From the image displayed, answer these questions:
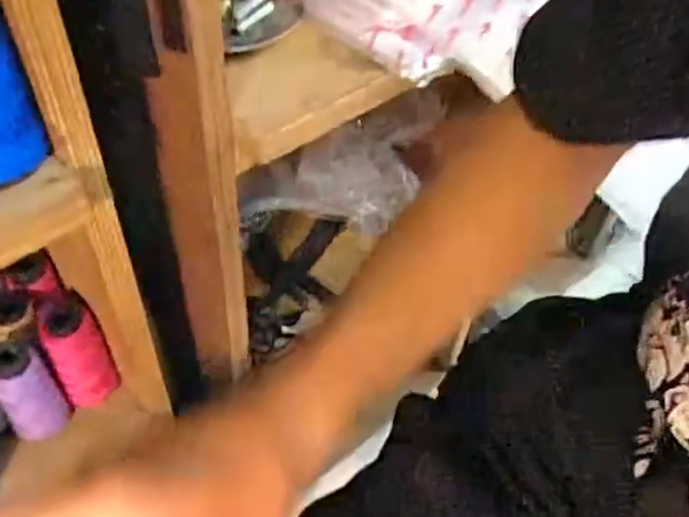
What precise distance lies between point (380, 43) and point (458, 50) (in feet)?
0.187

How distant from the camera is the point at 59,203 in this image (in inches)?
15.98

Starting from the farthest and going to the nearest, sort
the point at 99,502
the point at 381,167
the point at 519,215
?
the point at 381,167, the point at 519,215, the point at 99,502

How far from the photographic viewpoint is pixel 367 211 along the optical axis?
76.4 cm

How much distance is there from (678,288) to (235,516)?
0.638ft

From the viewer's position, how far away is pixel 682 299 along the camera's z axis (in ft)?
0.958

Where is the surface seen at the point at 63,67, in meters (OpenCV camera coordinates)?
(-0.155, -0.105, 0.378)

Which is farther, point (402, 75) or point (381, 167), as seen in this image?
point (381, 167)

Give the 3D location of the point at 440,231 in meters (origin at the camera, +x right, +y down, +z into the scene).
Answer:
(0.046, -0.013, 0.350)

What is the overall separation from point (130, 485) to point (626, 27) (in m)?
0.245

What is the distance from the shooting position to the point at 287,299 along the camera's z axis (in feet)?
2.436

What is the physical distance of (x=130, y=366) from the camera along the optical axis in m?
0.623

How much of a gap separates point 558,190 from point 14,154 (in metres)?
0.295

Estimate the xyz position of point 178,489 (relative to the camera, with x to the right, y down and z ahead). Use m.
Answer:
(-0.059, 0.081, 0.243)

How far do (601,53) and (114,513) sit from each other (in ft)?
0.808

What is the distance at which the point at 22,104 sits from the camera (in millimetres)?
386

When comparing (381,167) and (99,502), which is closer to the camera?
(99,502)

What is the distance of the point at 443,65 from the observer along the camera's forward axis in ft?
1.699

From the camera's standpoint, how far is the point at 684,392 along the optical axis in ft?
0.945

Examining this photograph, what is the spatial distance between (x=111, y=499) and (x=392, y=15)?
0.412 m

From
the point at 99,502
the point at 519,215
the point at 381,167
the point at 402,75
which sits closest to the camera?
the point at 99,502

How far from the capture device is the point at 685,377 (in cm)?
28.8
